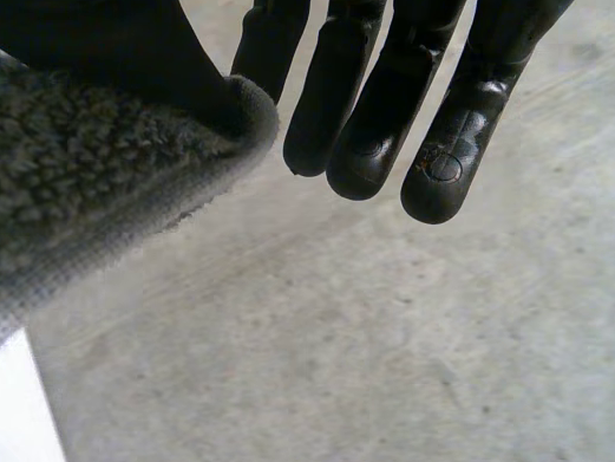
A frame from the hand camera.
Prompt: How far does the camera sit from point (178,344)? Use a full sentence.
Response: The distance from the camera to point (178,344) is 73.5 centimetres.

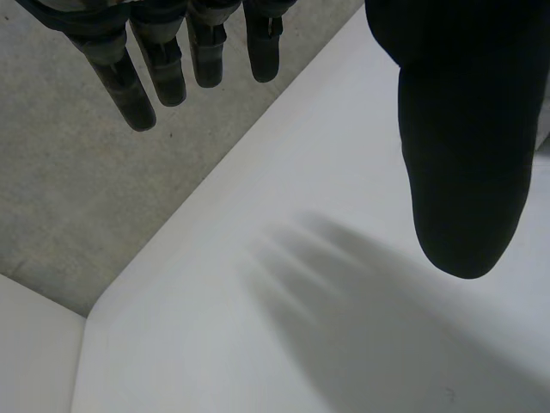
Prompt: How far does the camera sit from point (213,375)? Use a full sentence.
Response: The distance from the camera to point (213,375) is 31.7 centimetres.

